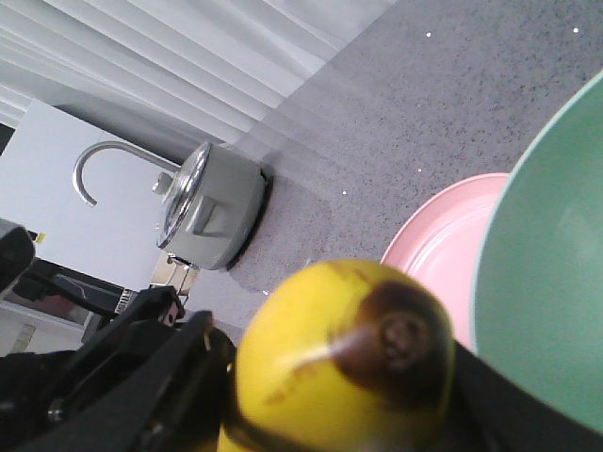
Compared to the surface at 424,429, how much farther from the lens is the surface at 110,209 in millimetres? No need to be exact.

About 1433 millimeters

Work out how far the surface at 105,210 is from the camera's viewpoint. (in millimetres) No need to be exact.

About 1503 millimeters

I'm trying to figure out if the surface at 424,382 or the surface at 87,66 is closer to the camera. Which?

The surface at 424,382

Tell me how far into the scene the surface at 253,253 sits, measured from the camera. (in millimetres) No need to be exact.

About 835 millimeters

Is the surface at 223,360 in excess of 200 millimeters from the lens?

No

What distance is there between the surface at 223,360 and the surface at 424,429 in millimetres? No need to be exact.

About 51 millimeters

